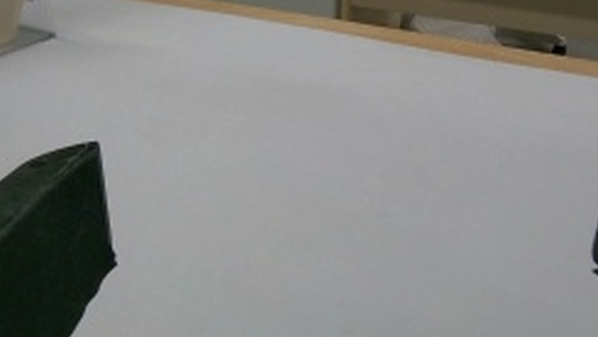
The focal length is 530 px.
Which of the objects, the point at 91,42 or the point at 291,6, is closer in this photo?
the point at 91,42

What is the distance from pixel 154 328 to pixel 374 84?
0.236 metres

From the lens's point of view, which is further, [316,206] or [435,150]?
[435,150]

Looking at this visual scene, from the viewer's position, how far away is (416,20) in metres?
1.680

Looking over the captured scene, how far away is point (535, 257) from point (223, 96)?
0.217 m

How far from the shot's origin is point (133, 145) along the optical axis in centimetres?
30.4

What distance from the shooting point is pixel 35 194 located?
0.072m

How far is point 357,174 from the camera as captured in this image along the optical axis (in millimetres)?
279

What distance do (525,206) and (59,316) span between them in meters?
0.228

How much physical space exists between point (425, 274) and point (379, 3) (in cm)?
141.2

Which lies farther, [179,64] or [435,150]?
[179,64]

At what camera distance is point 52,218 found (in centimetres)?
7.5

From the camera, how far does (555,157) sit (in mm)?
290

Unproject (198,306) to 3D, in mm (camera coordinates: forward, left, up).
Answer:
(206, 38, -52)

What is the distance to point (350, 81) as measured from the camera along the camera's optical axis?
14.79 inches

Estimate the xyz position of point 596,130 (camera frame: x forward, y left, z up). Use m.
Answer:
(0.315, -0.179, 0.023)

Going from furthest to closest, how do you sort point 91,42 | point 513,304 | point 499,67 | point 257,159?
1. point 91,42
2. point 499,67
3. point 257,159
4. point 513,304

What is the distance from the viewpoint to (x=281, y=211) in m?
0.253

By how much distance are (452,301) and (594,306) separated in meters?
0.053

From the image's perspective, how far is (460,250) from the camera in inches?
9.06

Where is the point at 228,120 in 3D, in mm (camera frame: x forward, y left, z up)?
(328, 44, 30)

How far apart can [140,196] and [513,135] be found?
8.37 inches

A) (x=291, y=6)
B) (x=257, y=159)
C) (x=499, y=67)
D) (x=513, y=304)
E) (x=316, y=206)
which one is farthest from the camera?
(x=291, y=6)
